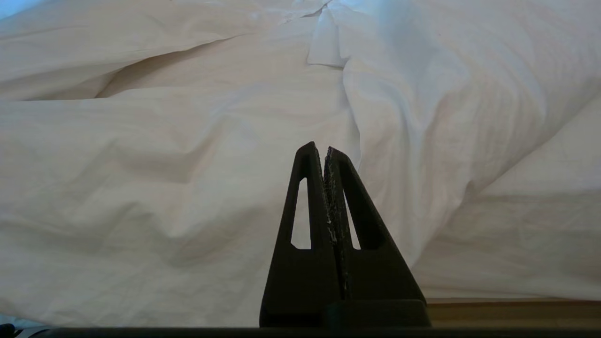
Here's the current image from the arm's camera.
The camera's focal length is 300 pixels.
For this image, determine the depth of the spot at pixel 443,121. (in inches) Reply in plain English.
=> Seen from the camera, the spot at pixel 443,121 lies at a depth of 10.8 in.
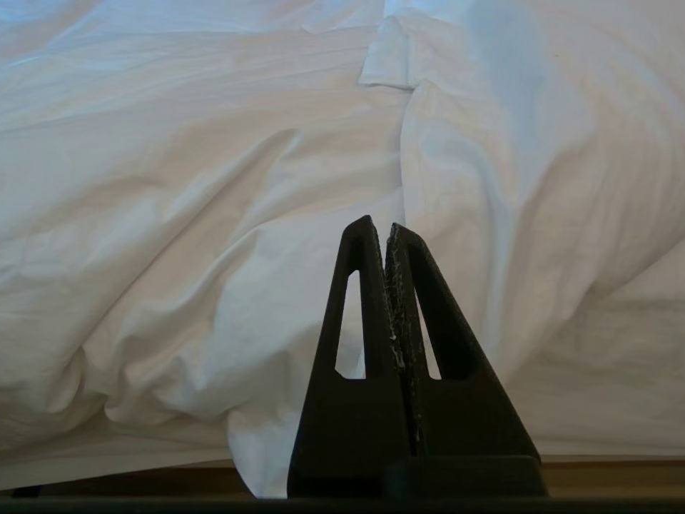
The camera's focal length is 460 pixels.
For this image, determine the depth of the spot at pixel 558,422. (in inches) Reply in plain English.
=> Seen from the camera, the spot at pixel 558,422 lies at a depth of 16.1 in.
